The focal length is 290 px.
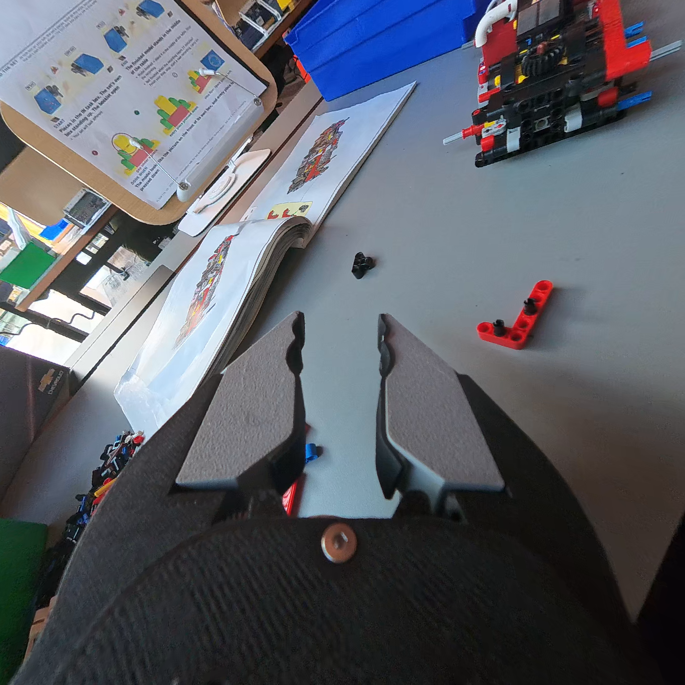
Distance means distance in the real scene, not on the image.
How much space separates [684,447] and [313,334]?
0.202m

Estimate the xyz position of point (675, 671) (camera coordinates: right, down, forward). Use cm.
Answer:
(9.6, 9.5, 8.3)

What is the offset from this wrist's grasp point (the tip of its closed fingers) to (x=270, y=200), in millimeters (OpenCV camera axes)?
(-101, -187, 256)

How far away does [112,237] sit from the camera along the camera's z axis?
4.787ft

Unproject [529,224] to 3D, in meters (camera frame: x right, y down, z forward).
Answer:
(0.118, -0.075, 0.181)

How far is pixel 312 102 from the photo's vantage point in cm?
57.0

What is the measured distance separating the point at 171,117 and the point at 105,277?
4160mm

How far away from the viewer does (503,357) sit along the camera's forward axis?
150mm

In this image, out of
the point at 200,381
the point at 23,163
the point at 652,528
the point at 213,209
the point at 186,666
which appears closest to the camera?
the point at 186,666

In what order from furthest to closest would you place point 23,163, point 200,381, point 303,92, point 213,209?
point 23,163
point 303,92
point 213,209
point 200,381

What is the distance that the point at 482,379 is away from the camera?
0.492ft

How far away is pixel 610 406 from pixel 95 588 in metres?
0.168

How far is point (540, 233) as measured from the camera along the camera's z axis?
174 mm

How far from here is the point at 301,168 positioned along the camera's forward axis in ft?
1.355

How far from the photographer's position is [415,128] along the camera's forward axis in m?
0.312

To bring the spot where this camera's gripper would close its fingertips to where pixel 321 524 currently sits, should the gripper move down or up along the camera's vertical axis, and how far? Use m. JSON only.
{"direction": "down", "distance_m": 0.048}

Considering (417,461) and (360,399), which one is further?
(360,399)

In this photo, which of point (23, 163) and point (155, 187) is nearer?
point (155, 187)

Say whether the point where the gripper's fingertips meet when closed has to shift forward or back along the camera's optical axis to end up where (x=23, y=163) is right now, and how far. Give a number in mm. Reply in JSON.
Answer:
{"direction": "forward", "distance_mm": 969}

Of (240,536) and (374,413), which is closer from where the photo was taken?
(240,536)

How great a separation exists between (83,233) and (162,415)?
1.513 meters

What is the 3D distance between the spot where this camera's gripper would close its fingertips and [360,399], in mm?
60

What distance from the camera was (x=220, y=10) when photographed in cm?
139.9

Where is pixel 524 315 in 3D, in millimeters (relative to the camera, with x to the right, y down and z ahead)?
(93, -14, 147)

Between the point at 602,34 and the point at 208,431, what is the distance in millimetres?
283

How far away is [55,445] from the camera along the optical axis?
0.393m

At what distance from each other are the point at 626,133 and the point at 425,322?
0.168m
